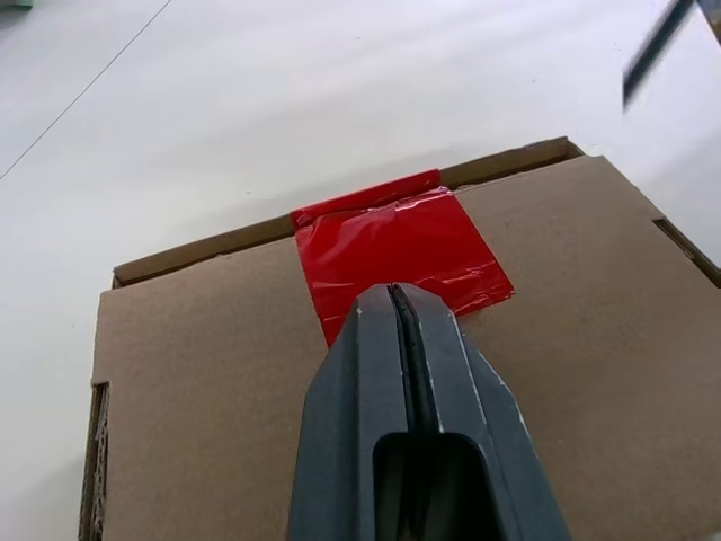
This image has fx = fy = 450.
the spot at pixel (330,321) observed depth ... 0.10 meters
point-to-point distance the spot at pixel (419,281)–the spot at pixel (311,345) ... 0.03 meters
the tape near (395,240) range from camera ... 0.12 meters
